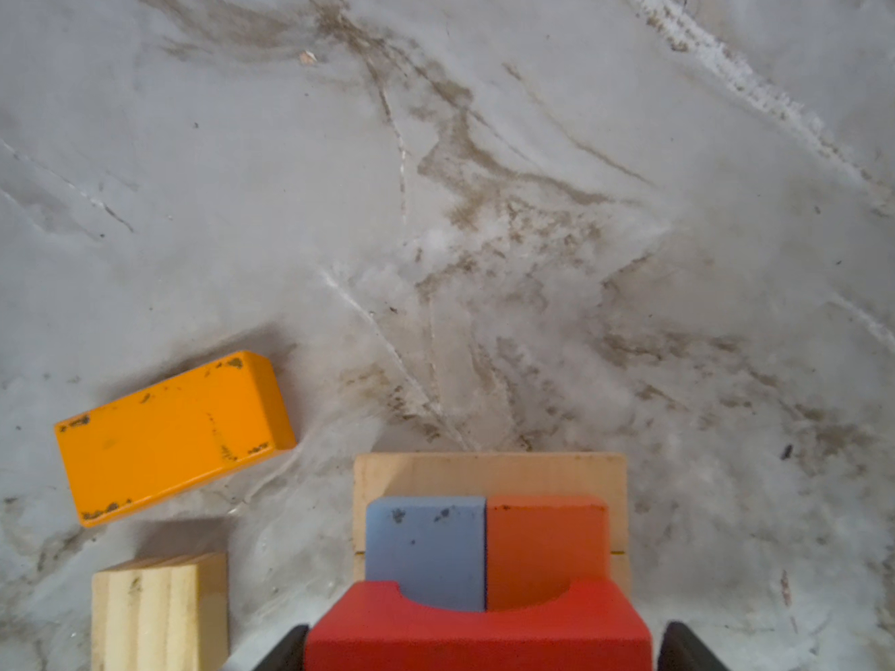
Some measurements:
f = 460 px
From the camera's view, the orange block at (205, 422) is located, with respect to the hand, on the left.
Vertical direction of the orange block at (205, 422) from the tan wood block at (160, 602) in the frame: up
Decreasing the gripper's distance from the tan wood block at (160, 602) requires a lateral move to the left.
